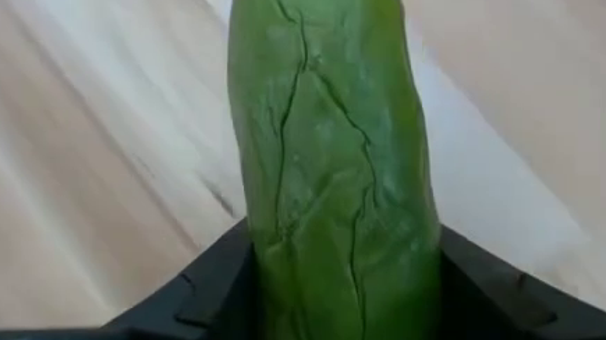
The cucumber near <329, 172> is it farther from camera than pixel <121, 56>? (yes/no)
no
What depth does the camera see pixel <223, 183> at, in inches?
5.8 in
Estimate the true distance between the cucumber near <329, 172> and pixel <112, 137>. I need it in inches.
4.0 in
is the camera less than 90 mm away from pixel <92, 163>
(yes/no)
no
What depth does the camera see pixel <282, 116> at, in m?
0.079 m
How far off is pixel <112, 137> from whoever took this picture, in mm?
151 mm
